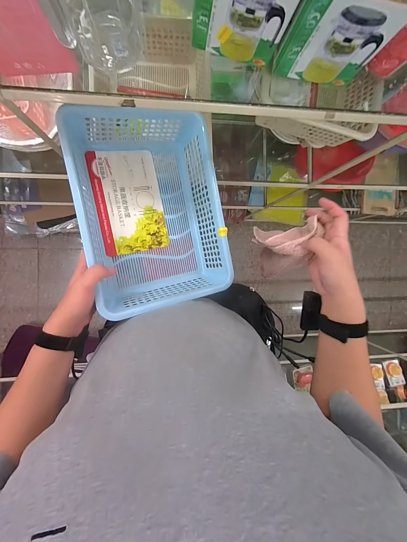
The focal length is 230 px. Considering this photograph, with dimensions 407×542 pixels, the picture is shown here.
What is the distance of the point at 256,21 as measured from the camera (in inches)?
10.74

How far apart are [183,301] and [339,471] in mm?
286

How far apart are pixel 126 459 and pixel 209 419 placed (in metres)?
0.07

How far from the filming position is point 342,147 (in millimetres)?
984

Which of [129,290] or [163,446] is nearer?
[163,446]

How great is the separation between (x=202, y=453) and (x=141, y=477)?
46 mm

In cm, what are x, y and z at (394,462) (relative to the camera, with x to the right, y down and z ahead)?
(18.9, 19.0, 24.9)

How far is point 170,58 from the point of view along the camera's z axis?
1.995 ft

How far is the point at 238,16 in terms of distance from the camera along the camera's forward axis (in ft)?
0.88

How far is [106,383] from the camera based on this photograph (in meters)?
0.26

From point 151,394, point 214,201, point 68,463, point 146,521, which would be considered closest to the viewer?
point 146,521

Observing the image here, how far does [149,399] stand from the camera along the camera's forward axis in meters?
0.23

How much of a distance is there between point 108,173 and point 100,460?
444mm

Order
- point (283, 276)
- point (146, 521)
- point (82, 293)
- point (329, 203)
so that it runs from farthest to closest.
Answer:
point (283, 276)
point (329, 203)
point (82, 293)
point (146, 521)

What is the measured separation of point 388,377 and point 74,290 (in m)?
1.50

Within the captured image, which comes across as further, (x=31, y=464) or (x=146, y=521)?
(x=31, y=464)

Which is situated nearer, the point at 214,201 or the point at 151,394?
the point at 151,394

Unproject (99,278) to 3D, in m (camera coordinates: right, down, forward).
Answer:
(-0.162, 0.009, 0.344)

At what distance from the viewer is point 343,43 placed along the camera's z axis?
0.29 m

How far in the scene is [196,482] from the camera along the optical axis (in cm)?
16.8

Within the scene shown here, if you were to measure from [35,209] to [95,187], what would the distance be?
3.693ft

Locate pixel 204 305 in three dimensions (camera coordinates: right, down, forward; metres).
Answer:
(-0.001, 0.060, 0.427)

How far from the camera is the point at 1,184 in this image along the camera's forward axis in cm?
123.9
